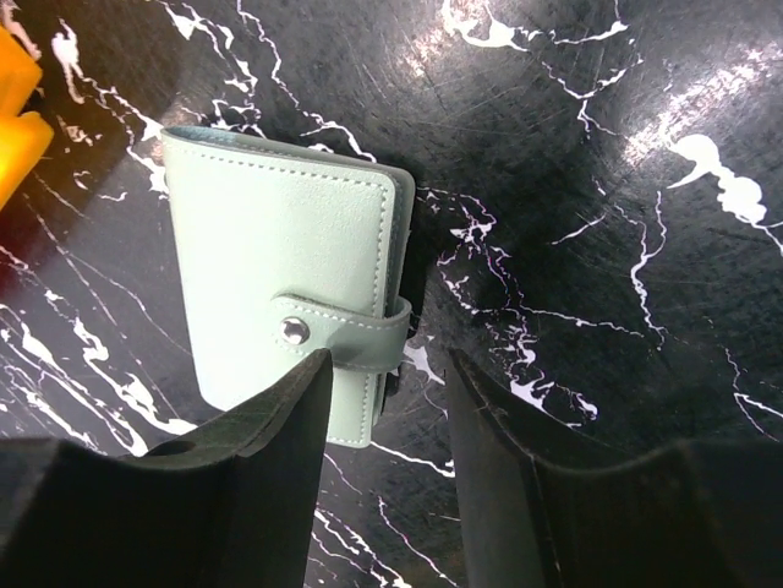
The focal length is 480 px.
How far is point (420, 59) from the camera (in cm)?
12.3
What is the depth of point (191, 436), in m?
0.082
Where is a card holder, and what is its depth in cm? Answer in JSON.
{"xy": [291, 233], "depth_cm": 13.9}
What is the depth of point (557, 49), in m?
0.112
